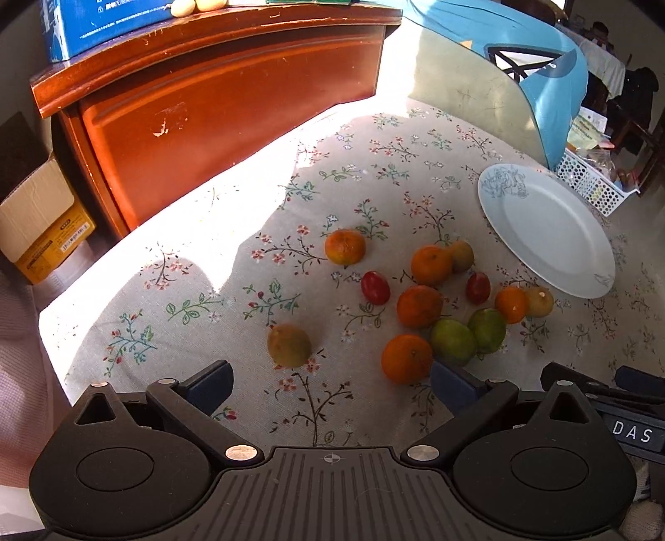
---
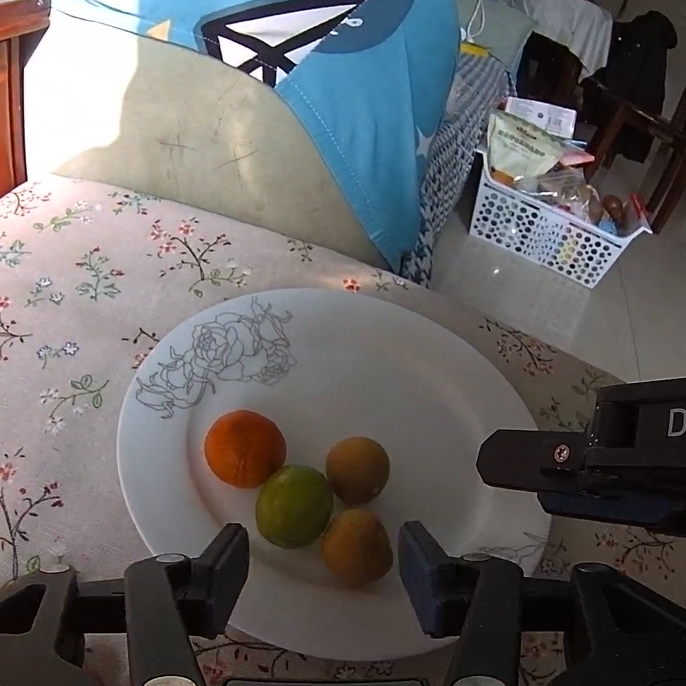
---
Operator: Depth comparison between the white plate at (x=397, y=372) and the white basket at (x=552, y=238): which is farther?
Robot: the white basket
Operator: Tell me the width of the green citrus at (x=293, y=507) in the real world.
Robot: approximately 3 centimetres
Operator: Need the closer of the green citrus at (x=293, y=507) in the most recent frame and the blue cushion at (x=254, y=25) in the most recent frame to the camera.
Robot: the green citrus
